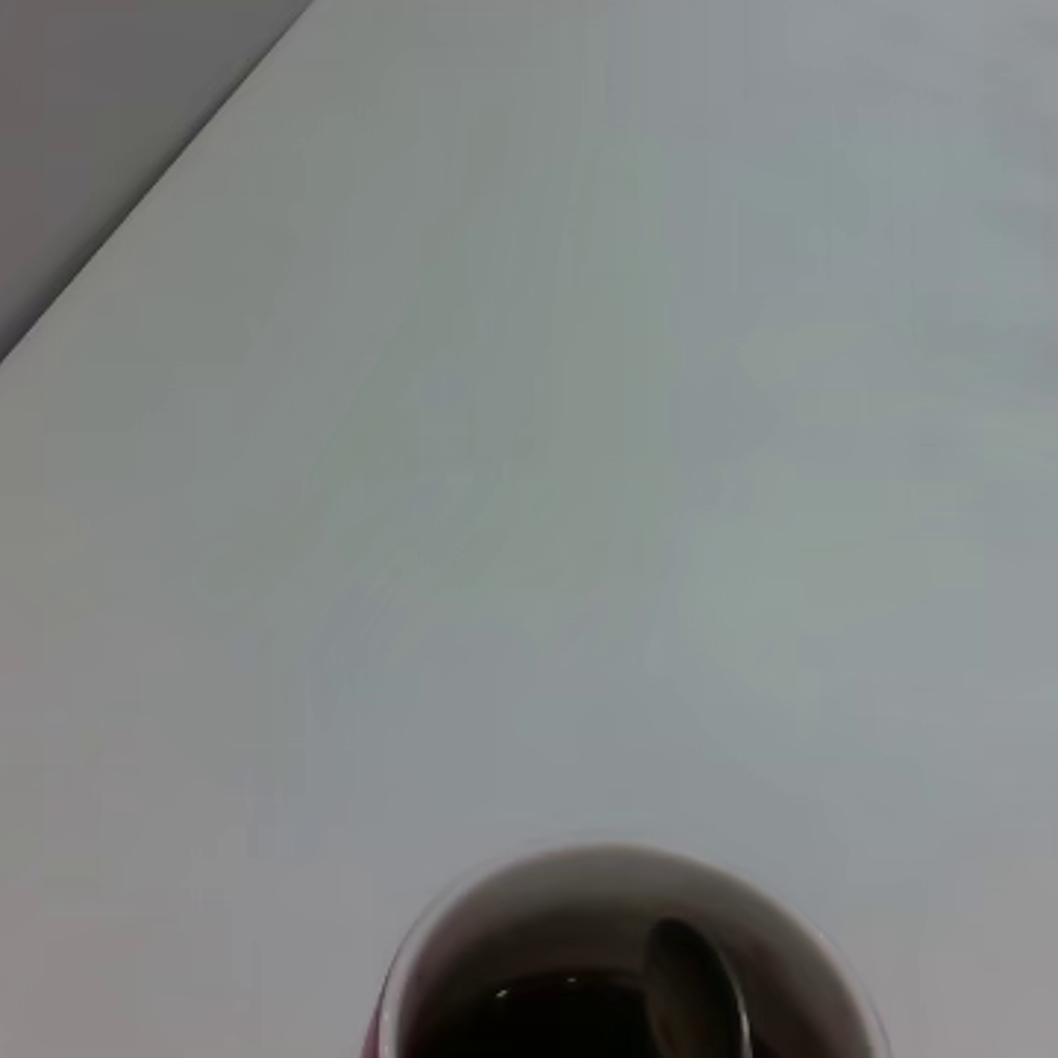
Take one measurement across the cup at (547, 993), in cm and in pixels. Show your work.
True size ≈ 7.5 cm
Edges: (383, 993), (850, 993)
Size in the image = 850 − 383 = 467 px
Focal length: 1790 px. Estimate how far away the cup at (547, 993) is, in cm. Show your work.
Distance from the camera = focal length × true size ÷ size in the image = 1790 × 7.5 ÷ 467 = 28.7 cm
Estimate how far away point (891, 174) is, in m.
0.56
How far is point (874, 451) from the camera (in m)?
0.48
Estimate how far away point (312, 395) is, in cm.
49.5
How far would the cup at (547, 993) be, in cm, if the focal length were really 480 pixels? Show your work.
Distance from the camera = focal length × true size ÷ size in the image = 480 × 7.5 ÷ 467 = 7.7 cm
